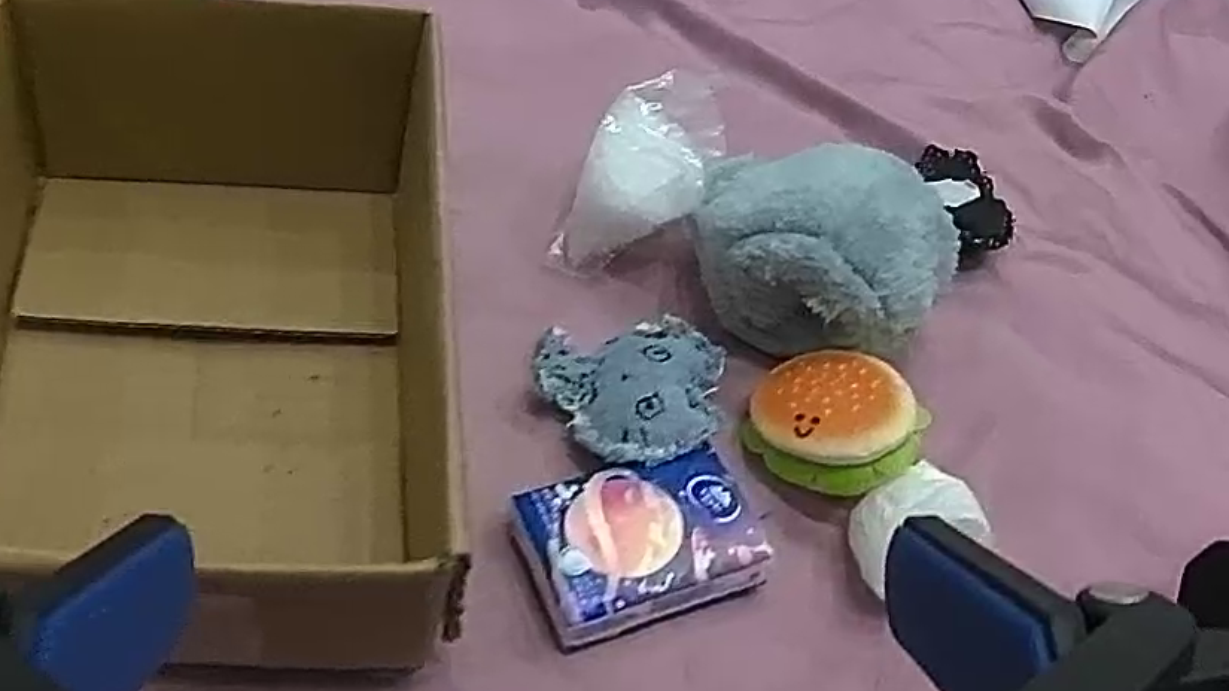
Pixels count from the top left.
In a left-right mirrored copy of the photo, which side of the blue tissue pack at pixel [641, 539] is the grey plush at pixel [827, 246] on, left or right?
Left
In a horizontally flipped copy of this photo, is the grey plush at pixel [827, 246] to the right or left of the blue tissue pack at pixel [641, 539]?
Left
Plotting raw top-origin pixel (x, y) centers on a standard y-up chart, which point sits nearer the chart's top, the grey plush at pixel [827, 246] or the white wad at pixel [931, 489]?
The white wad
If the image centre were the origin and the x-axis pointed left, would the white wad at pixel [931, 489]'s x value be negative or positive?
Negative
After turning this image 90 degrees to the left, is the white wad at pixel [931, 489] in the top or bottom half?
Top
